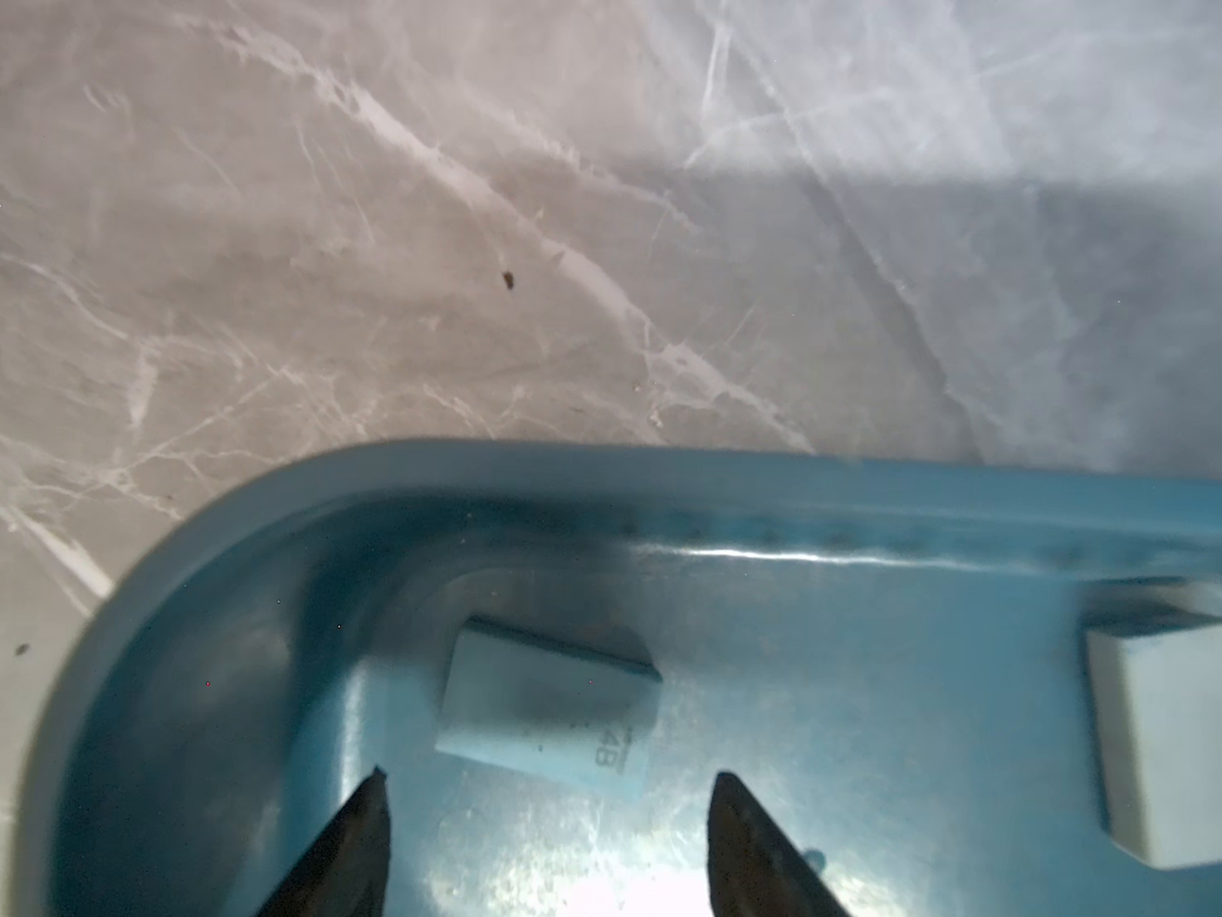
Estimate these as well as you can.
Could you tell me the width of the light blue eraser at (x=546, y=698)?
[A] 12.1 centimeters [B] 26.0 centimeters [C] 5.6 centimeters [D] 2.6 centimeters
[D]
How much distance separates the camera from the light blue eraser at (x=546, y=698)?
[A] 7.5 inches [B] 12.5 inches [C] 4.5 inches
[C]
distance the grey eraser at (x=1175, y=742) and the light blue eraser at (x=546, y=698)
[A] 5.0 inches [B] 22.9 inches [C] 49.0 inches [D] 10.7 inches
[A]
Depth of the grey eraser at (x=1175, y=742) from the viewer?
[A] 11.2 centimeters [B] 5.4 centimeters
[A]
